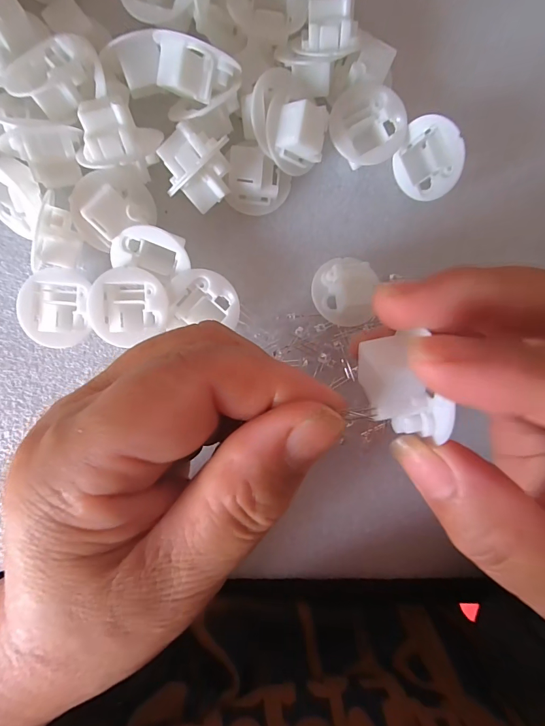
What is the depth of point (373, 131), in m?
0.159
